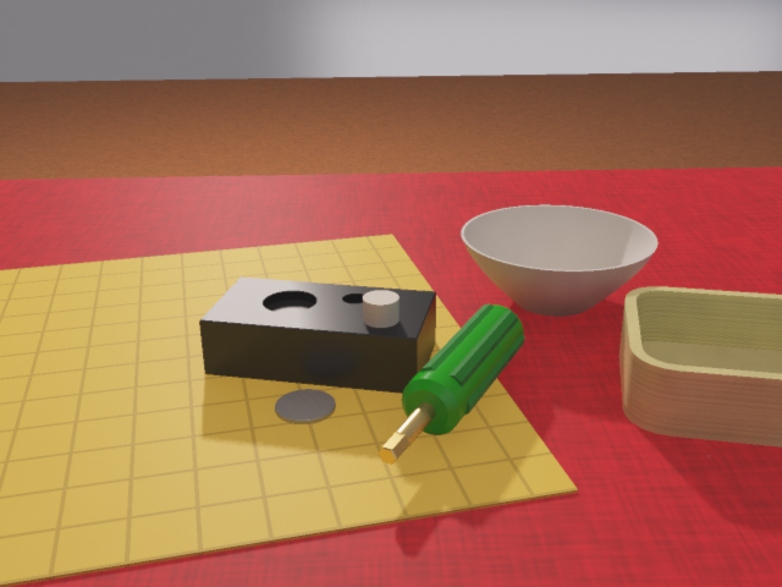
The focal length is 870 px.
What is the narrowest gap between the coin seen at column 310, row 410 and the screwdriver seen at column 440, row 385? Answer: 3.0 cm.
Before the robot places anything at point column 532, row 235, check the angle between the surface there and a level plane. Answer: 52°.
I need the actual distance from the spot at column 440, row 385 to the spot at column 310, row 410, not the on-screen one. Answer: 5.5 cm.
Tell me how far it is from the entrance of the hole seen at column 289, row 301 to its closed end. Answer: 0.4 cm.
